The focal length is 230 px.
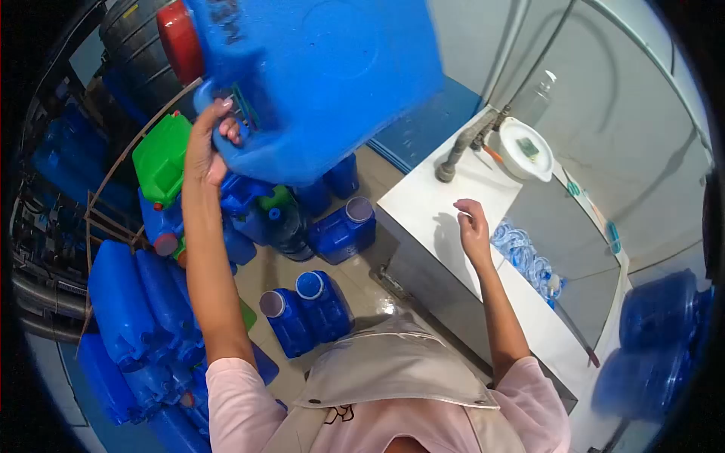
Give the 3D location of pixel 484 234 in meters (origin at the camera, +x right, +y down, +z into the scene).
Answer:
(0.214, 0.016, 0.384)

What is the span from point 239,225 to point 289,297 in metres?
0.46

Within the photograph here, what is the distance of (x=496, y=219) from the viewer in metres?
0.56

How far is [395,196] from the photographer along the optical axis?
0.56 meters

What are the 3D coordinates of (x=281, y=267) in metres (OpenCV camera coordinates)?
(-0.513, 0.247, 1.321)

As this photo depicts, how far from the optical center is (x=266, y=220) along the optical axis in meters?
1.04

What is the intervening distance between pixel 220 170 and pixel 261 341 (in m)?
1.26

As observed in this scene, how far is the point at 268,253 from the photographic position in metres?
1.34

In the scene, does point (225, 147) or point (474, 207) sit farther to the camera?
point (474, 207)

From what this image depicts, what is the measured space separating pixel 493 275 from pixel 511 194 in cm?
34.0

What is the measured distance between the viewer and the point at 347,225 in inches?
41.34

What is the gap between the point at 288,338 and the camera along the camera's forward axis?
852 millimetres

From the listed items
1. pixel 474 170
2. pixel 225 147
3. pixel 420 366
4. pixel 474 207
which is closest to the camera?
pixel 225 147

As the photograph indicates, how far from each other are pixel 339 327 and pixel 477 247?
2.388 ft

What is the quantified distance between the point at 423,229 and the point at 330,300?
1.950 ft

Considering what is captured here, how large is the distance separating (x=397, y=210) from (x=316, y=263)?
0.95 meters

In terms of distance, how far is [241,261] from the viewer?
4.082 ft

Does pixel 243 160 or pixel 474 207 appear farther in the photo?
pixel 474 207

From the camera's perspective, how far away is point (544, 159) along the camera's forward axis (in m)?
0.54

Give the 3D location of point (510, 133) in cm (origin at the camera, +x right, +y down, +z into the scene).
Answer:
(42.6, -27.7, 55.6)

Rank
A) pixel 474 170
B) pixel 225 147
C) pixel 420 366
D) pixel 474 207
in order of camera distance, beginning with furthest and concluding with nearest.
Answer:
pixel 474 170
pixel 474 207
pixel 420 366
pixel 225 147

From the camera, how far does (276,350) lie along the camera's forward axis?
1155 mm
